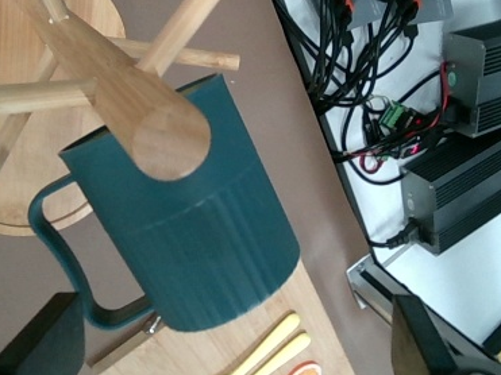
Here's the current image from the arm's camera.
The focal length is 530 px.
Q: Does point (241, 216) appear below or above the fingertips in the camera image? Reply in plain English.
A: Point (241, 216) appears above the fingertips in the camera image.
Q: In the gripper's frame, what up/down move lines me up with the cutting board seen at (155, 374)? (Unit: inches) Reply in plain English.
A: The gripper's vertical error to the cutting board seen at (155, 374), expressed in its own frame, is 8.9 inches down.
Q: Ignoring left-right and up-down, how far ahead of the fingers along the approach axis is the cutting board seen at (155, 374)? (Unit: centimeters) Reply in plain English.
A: Moving straight along its axis, the tool tip reaches the level of the cutting board seen at (155, 374) after 35.6 centimeters.
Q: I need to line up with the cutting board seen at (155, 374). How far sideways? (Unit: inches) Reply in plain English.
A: The left/right displacement of the cutting board seen at (155, 374) relative to the tool tip is 4.3 inches to the left.
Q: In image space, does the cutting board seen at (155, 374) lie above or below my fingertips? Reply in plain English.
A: In the picture, the cutting board seen at (155, 374) is below the fingertips.
